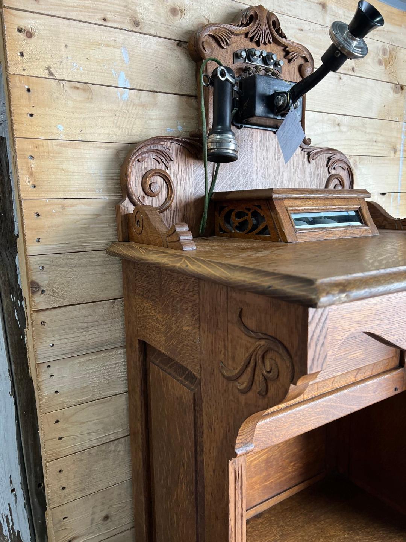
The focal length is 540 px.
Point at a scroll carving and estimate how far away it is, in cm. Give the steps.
Pixel: (255, 32)
Edge pixels: (197, 31), (309, 51)
Apparent size = √((309 - 197)² + (51 - 31)²) = 114 px
Physical size ≈ 18.4 cm
Depth = focal length × physical size / apparent size = 540 × 18.4 / 114 = 87.2 cm
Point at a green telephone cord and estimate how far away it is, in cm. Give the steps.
Pixel: (205, 148)
Edge pixels: (203, 232), (206, 58)
Apparent size = √((206 - 203)² + (232 - 58)²) = 174 px
Physical size ≈ 27.1 cm
Depth = focal length × physical size / apparent size = 540 × 27.1 / 174 = 84.1 cm
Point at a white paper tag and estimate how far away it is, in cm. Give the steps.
Pixel: (290, 135)
Edge pixels: (286, 163), (293, 108)
Apparent size = √((293 - 286)² + (163 - 108)²) = 55 px
Physical size ≈ 9.3 cm
Depth = focal length × physical size / apparent size = 540 × 9.3 / 55 = 91.3 cm
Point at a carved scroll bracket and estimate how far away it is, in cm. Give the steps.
Pixel: (156, 180)
Edge pixels: (126, 240), (178, 137)
Apparent size = √((178 - 126)² + (240 - 137)²) = 115 px
Physical size ≈ 17.6 cm
Depth = focal length × physical size / apparent size = 540 × 17.6 / 115 = 82.6 cm
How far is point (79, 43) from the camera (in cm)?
78.4
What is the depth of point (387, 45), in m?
1.107
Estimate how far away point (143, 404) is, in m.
0.835
